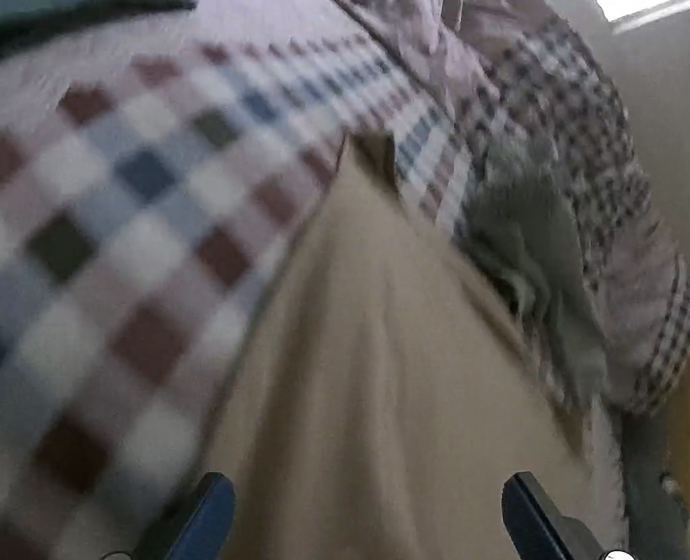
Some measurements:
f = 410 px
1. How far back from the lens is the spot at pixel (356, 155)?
28.6 cm
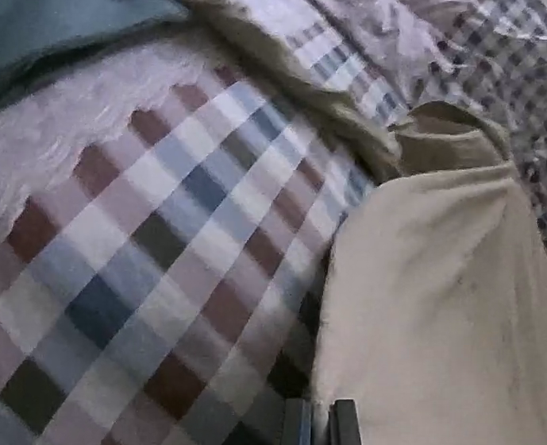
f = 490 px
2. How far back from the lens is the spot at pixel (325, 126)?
45.9 cm
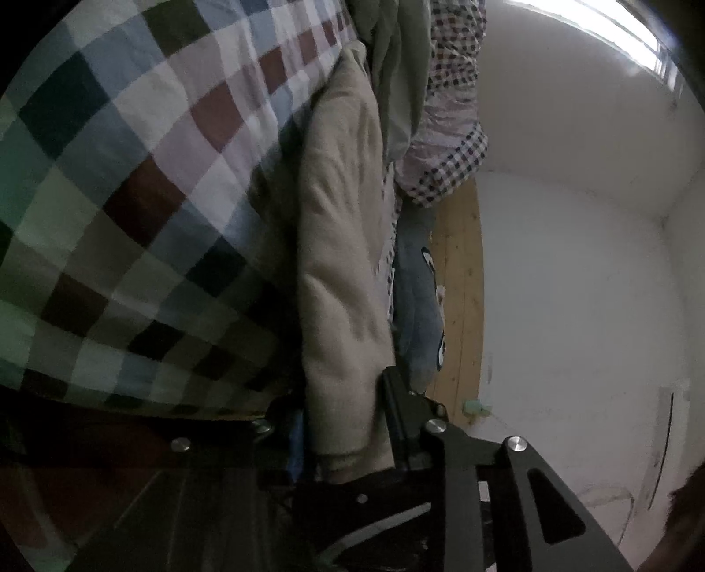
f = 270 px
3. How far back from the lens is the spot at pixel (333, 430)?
9.9 cm
